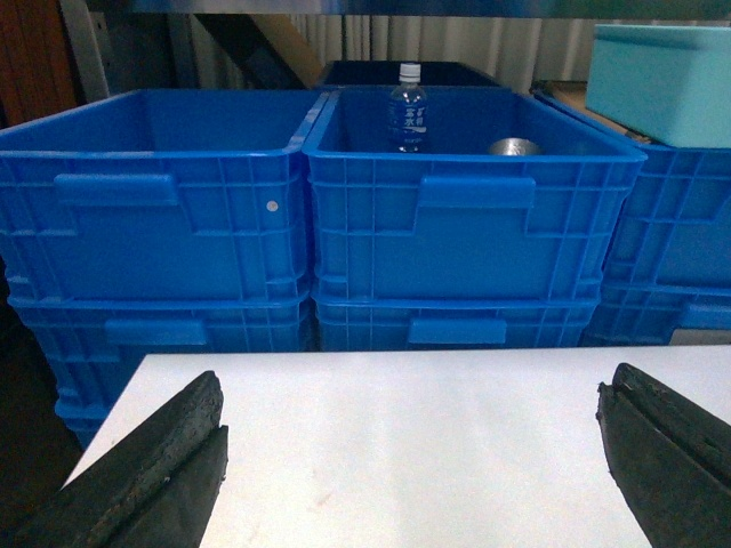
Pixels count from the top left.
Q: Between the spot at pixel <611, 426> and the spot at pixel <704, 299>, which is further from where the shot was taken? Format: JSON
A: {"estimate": "spot at pixel <704, 299>"}
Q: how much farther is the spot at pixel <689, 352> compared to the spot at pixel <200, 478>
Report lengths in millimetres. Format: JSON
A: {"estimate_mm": 412}
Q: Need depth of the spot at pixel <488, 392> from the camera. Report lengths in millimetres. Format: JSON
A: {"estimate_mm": 452}
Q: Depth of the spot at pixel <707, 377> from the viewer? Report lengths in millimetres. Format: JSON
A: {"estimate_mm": 472}
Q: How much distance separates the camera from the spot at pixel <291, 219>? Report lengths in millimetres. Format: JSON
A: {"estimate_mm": 449}
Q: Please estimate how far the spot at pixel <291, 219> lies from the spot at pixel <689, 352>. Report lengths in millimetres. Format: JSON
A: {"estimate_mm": 451}
